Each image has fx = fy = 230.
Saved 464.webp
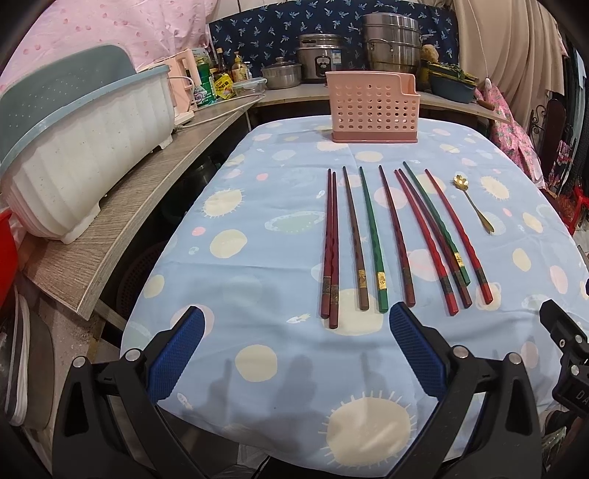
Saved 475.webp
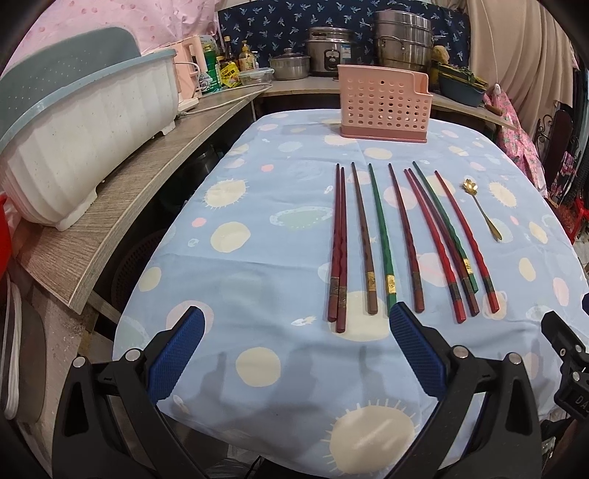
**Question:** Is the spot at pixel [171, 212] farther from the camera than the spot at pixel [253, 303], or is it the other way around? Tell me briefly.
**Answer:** Looks like the spot at pixel [171, 212].

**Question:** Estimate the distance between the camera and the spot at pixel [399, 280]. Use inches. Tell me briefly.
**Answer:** I'd say 7.6 inches.

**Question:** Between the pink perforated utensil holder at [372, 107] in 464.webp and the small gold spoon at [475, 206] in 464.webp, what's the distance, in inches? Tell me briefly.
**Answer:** About 10.2 inches, straight-line.

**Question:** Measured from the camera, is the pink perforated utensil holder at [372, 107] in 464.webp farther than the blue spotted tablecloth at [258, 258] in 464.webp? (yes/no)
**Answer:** Yes.

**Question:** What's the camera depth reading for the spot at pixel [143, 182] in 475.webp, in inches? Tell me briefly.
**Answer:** It's about 9.5 inches away.

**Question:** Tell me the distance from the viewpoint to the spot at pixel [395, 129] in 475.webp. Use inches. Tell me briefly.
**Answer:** Somewhere near 14.8 inches.

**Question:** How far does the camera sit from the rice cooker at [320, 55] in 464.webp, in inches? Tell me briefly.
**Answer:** Maybe 29.9 inches.

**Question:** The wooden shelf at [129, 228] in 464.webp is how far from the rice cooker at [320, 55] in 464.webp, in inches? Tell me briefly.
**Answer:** Looks like 40.1 inches.

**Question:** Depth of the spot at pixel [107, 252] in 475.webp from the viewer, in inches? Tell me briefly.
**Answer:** About 7.0 inches.

